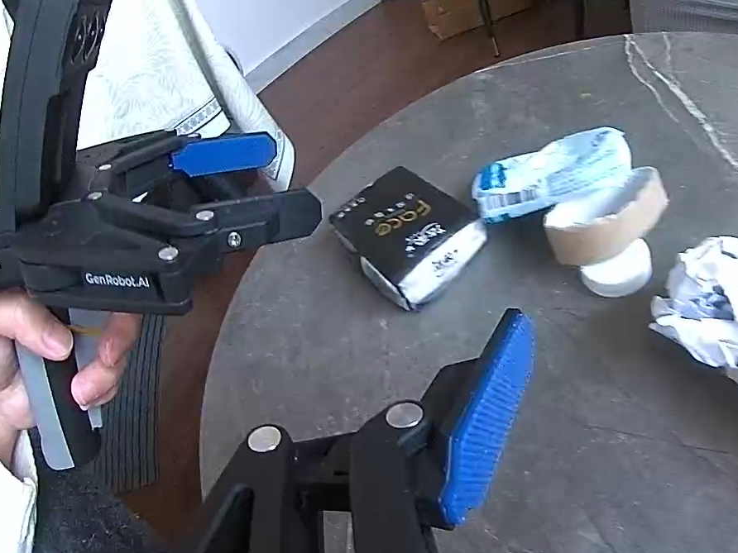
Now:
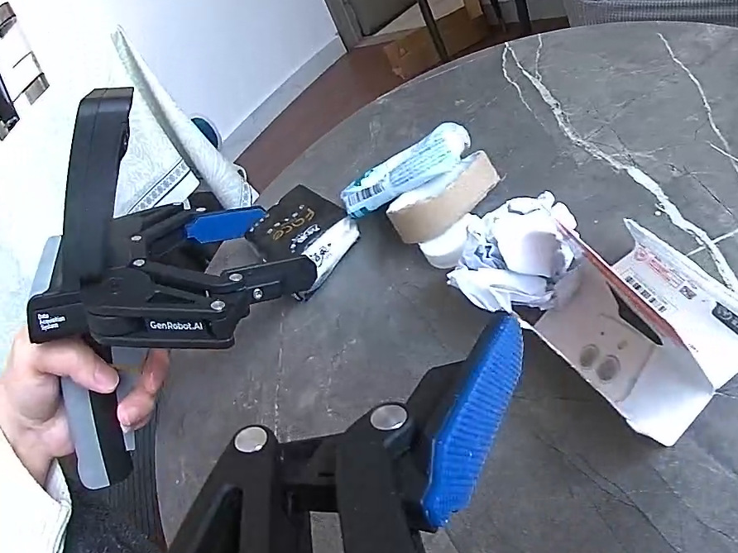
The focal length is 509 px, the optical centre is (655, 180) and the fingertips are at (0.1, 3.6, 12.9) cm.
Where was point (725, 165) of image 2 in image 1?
out of view
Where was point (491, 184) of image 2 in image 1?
[663, 207]
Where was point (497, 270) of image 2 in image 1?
[722, 322]
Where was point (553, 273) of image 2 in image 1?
out of view
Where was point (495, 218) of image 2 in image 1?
[712, 261]
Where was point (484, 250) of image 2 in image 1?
[704, 297]
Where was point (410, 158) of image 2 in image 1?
[574, 166]
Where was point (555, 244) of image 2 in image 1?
out of view
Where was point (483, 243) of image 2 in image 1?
[706, 290]
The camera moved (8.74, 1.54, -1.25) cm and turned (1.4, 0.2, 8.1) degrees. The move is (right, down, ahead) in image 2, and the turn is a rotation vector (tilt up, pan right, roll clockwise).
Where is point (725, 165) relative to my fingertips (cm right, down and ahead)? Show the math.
Same point in image 1: out of view, so can't triangulate
Depth by eye ≈ 24.9 cm
Right of the camera = (x - centre x) · depth / focal length = (725 - 655) · 24.9 / 509 = 3.4 cm
Down from the camera = (y - centre y) · depth / focal length = (165 - 180) · 24.9 / 509 = -0.7 cm
Offset = (right, down, depth) - fingertips = (3.4, -0.7, 24.9) - (0.1, 3.6, 12.9) = (3.3, -4.3, 12.0) cm
Between the fingers? no
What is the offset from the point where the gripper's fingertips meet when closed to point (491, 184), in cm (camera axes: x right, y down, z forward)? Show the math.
Same point in image 1: (663, 207)
Lens distortion: small
With the camera's turn undone = (663, 207) rotated by (-1.4, -0.2, -8.1) degrees = (666, 218)
Shift in x = 666 - 491 = 175 px
Pixels from centre = 666 - 655 = 11 px
Depth = (focal length · move right - pixels from centre · move ahead) / shift = (509 · 8.74 - 11 · (-1.25)) / 175 = (4448.66 - (-13.75)) / 175 = 4462.41 / 175 = 25.5 cm
Right of the camera ≈ -8.5 cm
Down from the camera ≈ 0.2 cm
Offset = (right, down, depth) - fingertips = (-8.5, 0.2, 25.5) - (0.1, 3.6, 12.9) = (-8.6, -3.4, 12.6) cm
Between the fingers? no
